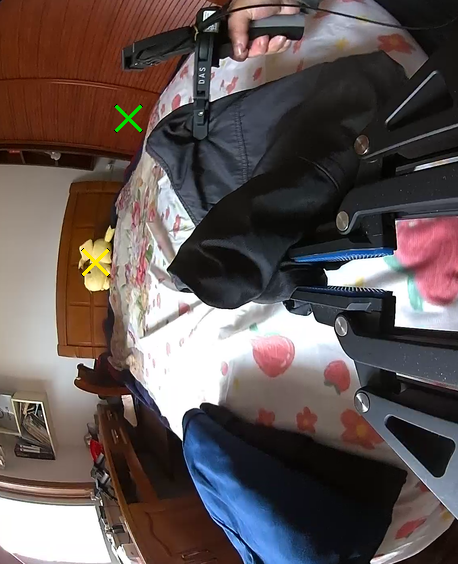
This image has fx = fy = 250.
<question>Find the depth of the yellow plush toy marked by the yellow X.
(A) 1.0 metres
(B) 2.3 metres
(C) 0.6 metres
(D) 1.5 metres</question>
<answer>D</answer>
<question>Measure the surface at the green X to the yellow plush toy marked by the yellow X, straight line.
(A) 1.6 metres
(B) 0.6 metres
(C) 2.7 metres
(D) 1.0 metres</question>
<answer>D</answer>
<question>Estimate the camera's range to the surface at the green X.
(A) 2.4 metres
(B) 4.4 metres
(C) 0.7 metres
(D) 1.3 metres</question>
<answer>D</answer>
